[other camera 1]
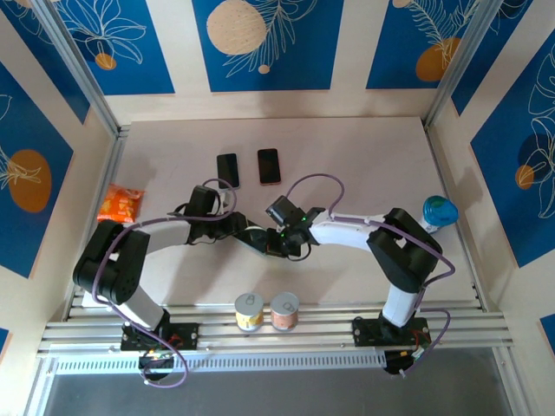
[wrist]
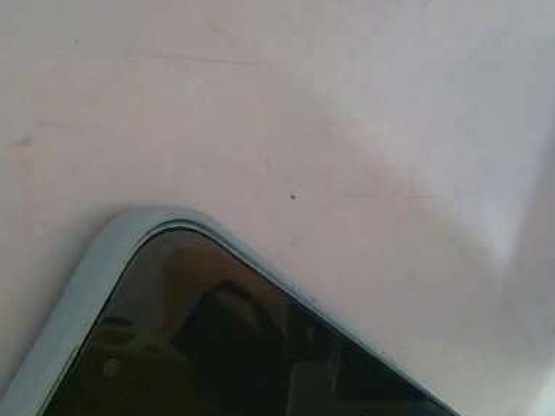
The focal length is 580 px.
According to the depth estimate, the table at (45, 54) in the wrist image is 9.1 centimetres from the camera.
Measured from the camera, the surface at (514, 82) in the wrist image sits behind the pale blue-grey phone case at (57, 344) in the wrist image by 11.3 centimetres.
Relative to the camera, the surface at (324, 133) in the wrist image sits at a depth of 13.7 centimetres.
